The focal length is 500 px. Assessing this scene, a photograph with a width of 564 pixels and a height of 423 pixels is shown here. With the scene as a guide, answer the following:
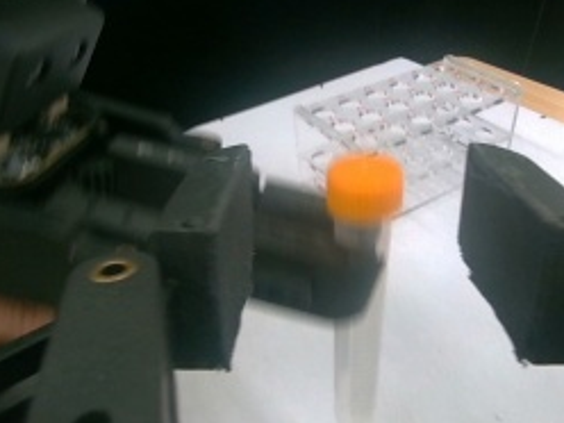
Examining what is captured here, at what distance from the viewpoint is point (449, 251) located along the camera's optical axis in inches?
12.87

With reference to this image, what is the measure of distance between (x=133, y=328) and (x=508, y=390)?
0.24m

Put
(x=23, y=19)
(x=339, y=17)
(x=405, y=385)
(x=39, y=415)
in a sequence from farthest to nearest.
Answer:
(x=339, y=17) > (x=405, y=385) > (x=23, y=19) > (x=39, y=415)

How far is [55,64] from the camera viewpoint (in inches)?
5.87

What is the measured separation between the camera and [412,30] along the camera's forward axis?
4.550 feet

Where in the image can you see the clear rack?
(410, 126)

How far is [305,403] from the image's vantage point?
25.5 cm

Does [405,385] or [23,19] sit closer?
[23,19]

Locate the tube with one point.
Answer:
[358,365]

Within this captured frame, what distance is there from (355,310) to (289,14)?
1058 mm

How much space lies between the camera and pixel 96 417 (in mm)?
53

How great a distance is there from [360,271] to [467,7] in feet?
4.79

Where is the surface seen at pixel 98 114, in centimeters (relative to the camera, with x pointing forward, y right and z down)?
(17.1, -6.2, -3.3)

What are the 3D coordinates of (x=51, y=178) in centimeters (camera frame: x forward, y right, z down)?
(14.4, -6.5, -0.9)

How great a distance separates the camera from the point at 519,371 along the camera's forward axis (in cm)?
25.4

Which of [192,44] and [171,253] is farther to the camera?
[192,44]

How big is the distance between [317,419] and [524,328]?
0.18m

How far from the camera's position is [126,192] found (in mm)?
171

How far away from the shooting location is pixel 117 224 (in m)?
0.14
